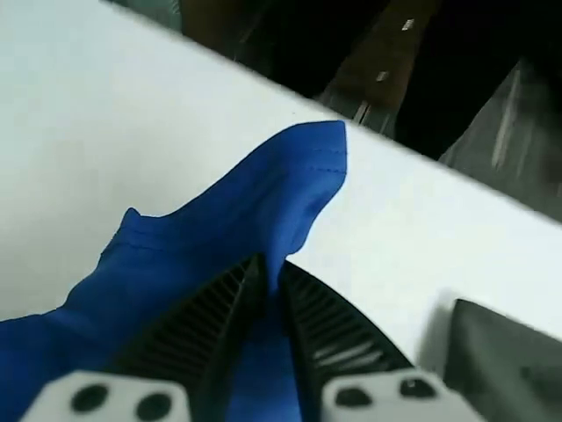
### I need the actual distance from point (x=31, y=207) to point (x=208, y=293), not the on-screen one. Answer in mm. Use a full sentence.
distance from point (x=31, y=207) to point (x=208, y=293) is roughly 281 millimeters

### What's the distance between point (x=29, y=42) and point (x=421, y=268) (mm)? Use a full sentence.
The actual distance between point (x=29, y=42) and point (x=421, y=268) is close to 425 millimeters.

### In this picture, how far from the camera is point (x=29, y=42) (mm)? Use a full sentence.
The estimated depth of point (x=29, y=42) from the camera is 381 millimeters.

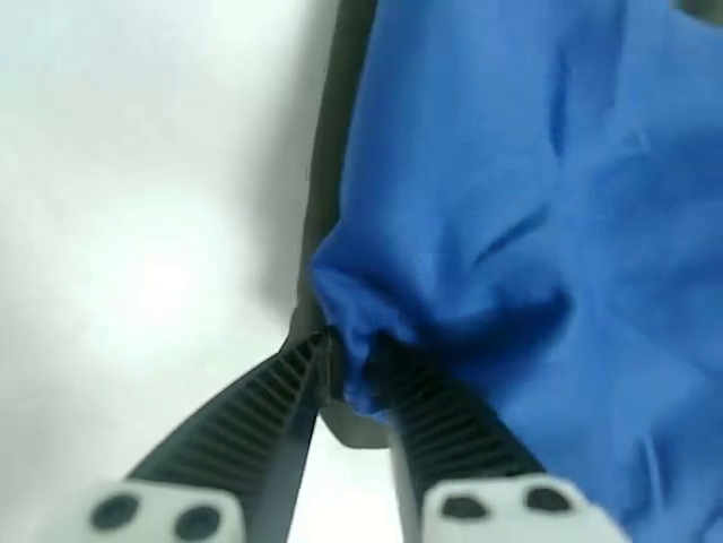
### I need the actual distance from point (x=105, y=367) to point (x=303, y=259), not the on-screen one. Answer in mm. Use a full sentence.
distance from point (x=105, y=367) to point (x=303, y=259) is roughly 78 millimeters

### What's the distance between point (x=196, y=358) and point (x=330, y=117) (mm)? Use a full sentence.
The actual distance between point (x=196, y=358) and point (x=330, y=117) is close to 93 millimeters.

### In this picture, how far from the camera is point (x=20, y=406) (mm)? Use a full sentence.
The estimated depth of point (x=20, y=406) from the camera is 178 millimeters.

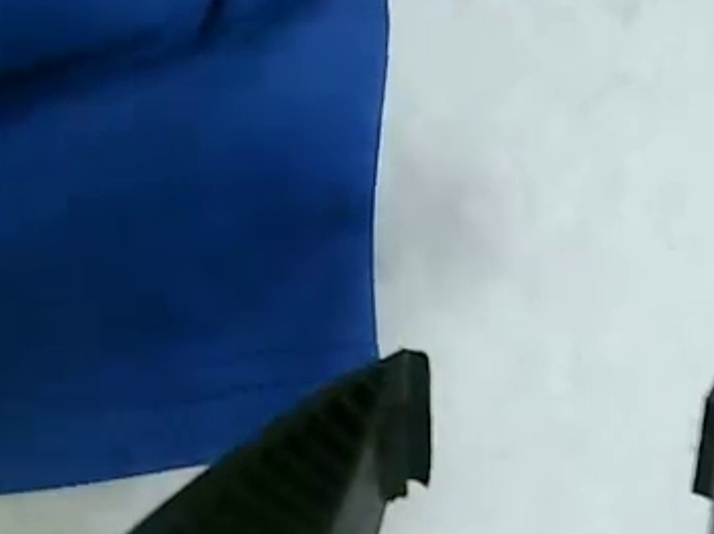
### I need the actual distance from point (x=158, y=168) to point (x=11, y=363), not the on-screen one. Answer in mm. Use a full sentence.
distance from point (x=158, y=168) to point (x=11, y=363) is roughly 43 millimeters

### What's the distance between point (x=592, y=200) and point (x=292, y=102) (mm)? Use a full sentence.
The actual distance between point (x=592, y=200) and point (x=292, y=102) is close to 61 millimeters.

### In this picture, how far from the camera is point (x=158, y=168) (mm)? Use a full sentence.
The estimated depth of point (x=158, y=168) from the camera is 175 millimeters.

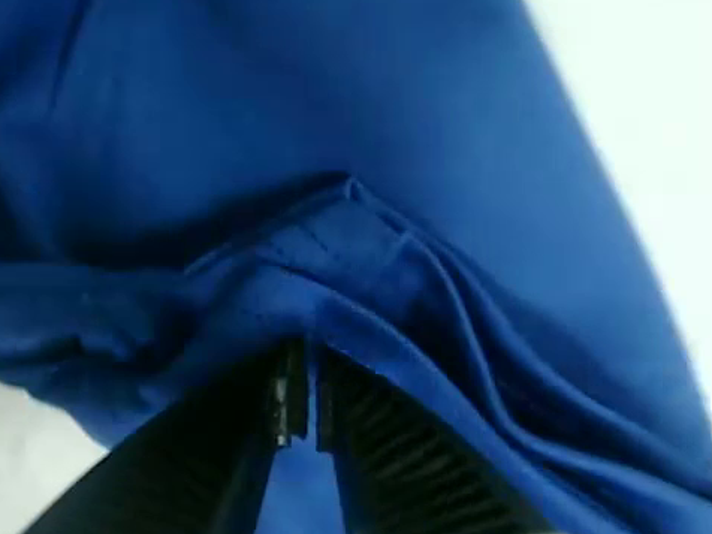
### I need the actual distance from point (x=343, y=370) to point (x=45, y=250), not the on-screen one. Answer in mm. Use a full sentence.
distance from point (x=343, y=370) to point (x=45, y=250) is roughly 59 millimeters

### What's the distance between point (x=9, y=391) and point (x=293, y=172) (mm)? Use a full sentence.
The actual distance between point (x=9, y=391) and point (x=293, y=172) is close to 78 millimeters.

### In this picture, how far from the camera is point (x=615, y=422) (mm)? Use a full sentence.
The estimated depth of point (x=615, y=422) from the camera is 140 millimeters.

